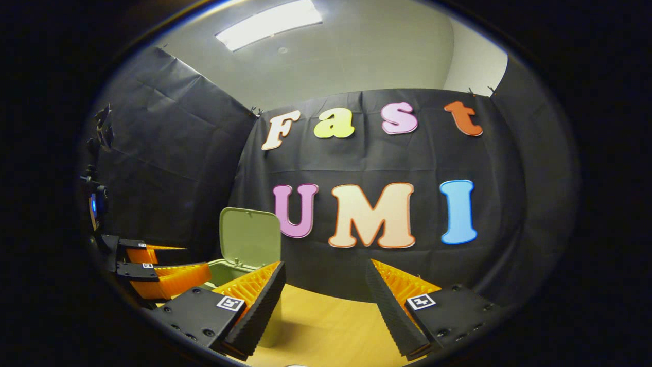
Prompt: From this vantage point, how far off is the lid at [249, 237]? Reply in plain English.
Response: The lid at [249, 237] has a depth from the camera of 40.8cm.

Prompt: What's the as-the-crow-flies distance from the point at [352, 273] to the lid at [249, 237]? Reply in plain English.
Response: The real-world distance between the point at [352, 273] and the lid at [249, 237] is approximately 45.9cm.

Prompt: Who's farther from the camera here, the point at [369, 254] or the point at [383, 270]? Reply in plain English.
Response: Of the point at [369, 254] and the point at [383, 270], the one farther from the camera is the point at [369, 254].

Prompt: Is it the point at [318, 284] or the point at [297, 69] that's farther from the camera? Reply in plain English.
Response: Out of the point at [318, 284] and the point at [297, 69], the one further from the camera is the point at [297, 69].

